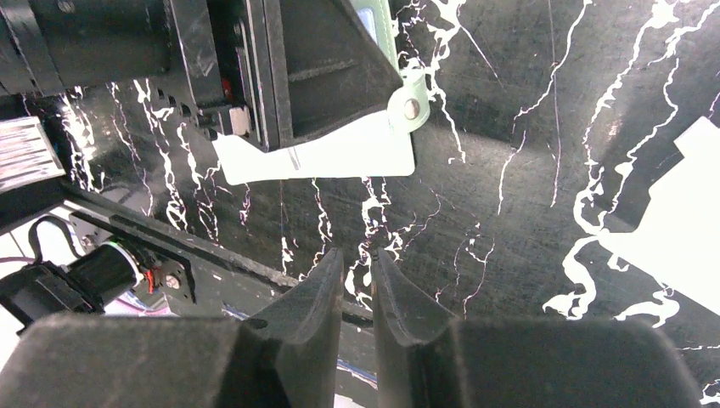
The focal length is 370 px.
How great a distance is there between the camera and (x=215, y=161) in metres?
0.309

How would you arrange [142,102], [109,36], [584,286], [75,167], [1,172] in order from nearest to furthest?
[109,36] < [584,286] < [142,102] < [1,172] < [75,167]

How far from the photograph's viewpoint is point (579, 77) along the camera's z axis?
0.174 metres

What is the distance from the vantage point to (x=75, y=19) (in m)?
0.100

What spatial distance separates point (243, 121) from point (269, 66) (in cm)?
2.1

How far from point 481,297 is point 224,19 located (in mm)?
230

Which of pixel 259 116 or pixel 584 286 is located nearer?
pixel 259 116

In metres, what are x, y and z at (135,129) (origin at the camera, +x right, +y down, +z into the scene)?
(-0.206, -0.071, 0.333)

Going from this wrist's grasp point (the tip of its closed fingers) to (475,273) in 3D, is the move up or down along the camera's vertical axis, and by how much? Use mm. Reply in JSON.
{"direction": "down", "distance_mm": 26}

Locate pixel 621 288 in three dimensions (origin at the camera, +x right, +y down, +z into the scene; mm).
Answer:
(154, 48, 216)

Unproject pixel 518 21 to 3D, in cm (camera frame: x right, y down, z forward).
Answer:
(7.5, -8.8, 17.3)

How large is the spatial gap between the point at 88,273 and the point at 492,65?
1.455 feet

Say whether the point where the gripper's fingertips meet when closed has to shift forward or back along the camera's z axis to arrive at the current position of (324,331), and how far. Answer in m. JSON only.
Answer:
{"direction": "back", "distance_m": 0.075}

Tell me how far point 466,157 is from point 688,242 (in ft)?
0.395

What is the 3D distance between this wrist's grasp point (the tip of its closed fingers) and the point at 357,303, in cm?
18.4

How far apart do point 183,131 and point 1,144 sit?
0.216 metres

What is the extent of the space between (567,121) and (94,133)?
41.2cm

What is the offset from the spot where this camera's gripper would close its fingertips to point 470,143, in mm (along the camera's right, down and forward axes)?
(65, -56, 62)

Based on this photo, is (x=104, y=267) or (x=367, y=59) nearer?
(x=367, y=59)

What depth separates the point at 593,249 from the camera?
0.693ft

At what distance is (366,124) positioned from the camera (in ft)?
0.756

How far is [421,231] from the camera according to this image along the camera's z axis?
256 mm

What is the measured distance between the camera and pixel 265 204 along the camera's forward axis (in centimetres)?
30.9

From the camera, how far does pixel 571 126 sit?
185 millimetres

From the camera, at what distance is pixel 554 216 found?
8.33 inches

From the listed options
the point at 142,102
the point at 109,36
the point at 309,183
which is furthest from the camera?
the point at 142,102

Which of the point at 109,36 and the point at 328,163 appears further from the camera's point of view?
the point at 328,163
